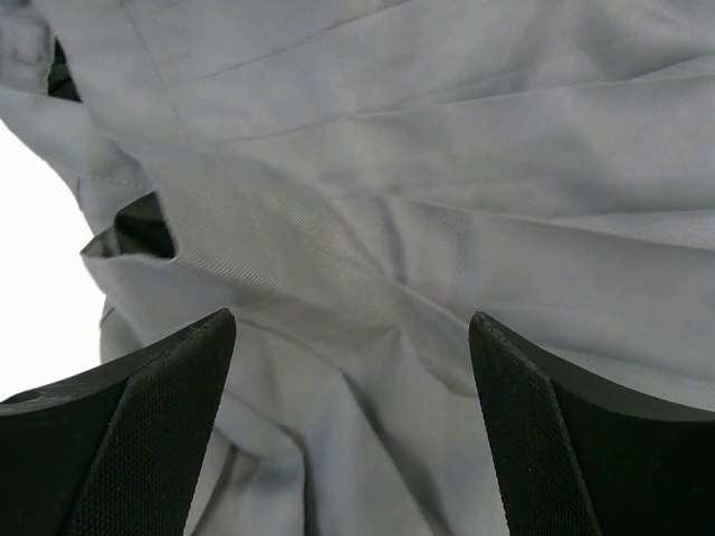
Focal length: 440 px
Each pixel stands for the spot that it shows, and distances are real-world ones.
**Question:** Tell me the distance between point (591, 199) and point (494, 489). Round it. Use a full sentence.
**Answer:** Measured in 3D, the distance from point (591, 199) to point (494, 489) is 0.16 m.

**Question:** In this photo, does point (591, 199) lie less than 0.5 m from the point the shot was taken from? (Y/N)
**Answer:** Y.

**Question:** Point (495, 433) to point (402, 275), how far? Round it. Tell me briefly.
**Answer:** Point (495, 433) and point (402, 275) are 0.12 m apart.

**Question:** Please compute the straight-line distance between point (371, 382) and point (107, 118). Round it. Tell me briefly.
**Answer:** The Euclidean distance from point (371, 382) to point (107, 118) measures 0.19 m.

